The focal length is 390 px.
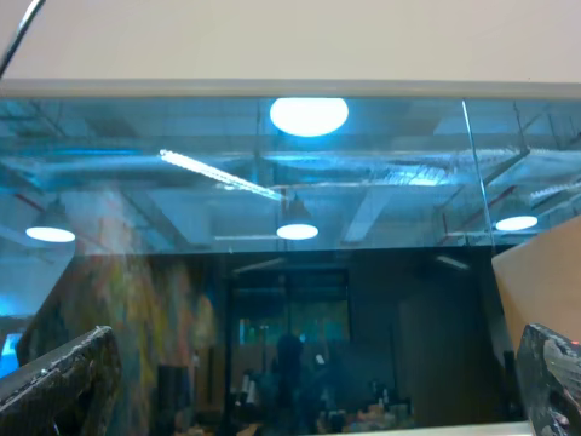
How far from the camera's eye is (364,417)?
0.92 metres

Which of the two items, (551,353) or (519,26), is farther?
(519,26)

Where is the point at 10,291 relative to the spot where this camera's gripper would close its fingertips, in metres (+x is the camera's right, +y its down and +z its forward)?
(-0.674, 0.141, 0.879)

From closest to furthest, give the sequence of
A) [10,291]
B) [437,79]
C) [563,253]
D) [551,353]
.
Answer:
1. [551,353]
2. [563,253]
3. [10,291]
4. [437,79]

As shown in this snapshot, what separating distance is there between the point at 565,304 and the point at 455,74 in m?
0.74

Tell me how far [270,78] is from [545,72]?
84.6cm

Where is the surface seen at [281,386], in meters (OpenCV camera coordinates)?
(-0.020, 0.407, 0.949)

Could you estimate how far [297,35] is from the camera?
3.892 ft

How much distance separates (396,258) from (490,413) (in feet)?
1.42

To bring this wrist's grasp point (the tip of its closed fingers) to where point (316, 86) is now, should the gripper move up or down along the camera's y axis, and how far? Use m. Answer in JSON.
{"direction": "up", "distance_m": 0.428}

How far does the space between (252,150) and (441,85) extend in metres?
1.01

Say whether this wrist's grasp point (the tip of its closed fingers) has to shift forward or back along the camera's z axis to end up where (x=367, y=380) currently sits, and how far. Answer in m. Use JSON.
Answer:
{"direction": "forward", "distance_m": 0.857}

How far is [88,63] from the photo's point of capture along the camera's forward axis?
1.19 metres

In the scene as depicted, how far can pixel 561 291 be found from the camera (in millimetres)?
759

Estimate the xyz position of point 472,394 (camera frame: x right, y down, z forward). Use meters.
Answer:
(0.444, 0.429, 0.927)

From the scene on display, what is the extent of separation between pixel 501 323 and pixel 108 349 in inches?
43.08

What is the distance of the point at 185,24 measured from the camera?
3.915 ft

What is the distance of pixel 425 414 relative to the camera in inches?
36.03

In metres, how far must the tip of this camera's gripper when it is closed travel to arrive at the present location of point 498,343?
1.05

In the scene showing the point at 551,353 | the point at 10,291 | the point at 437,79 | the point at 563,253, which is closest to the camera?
the point at 551,353

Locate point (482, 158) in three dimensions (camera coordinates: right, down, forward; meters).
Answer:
(1.082, -0.338, 2.145)

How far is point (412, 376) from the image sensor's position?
951mm

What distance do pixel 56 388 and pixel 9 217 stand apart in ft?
4.03

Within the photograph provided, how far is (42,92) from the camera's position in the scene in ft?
3.91

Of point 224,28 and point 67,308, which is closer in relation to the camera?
point 67,308

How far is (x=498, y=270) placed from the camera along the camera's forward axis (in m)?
0.96

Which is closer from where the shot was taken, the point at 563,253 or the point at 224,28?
the point at 563,253
